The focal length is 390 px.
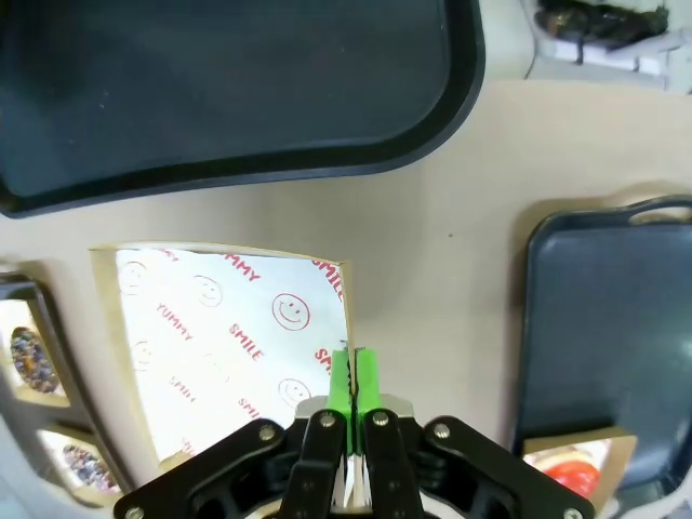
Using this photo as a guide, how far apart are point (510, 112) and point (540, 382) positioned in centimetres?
23.6

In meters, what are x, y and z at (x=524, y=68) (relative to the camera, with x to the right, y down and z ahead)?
(0.136, -0.153, 0.252)

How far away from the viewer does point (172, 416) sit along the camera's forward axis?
0.563ft

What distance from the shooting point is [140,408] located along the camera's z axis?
0.573 ft

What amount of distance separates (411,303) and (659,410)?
0.325 meters

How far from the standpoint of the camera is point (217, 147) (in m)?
0.297

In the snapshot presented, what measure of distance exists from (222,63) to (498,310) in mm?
306

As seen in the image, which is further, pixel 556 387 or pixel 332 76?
pixel 556 387

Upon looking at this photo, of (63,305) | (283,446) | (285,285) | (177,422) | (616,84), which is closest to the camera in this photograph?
(283,446)

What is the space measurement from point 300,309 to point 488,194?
204 millimetres

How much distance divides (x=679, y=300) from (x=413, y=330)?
271 mm

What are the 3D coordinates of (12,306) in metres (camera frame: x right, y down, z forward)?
(-0.400, 0.046, 0.344)

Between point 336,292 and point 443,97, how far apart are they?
0.198 metres

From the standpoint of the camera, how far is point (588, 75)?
0.245m

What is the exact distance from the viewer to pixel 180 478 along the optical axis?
7.6 centimetres

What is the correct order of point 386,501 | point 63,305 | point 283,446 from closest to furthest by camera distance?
point 386,501 → point 283,446 → point 63,305

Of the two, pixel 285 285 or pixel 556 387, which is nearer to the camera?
pixel 285 285

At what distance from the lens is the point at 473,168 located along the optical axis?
0.923ft

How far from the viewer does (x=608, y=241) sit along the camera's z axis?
0.914 ft

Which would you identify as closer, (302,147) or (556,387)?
(302,147)

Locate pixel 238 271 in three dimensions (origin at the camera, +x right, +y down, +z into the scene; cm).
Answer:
(-4.0, 0.1, 14.1)

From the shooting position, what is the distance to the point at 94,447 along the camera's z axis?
0.397 metres

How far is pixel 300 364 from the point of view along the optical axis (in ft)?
0.493
